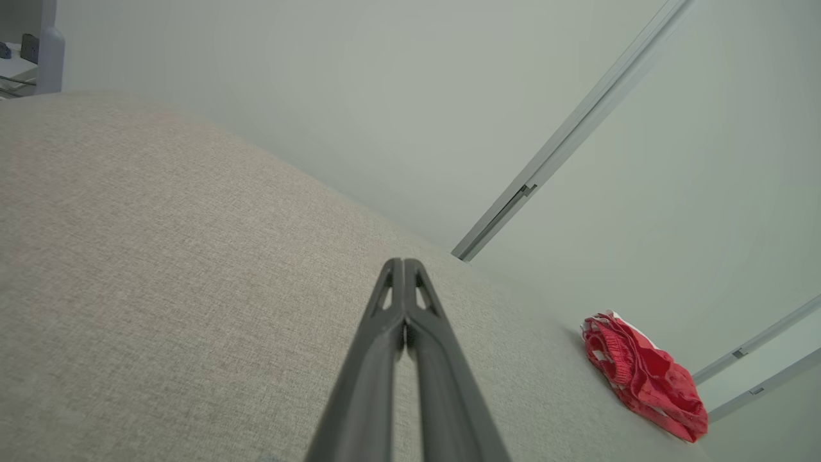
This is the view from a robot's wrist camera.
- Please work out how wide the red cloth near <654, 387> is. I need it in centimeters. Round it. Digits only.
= 9
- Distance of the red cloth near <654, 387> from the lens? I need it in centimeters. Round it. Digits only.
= 40
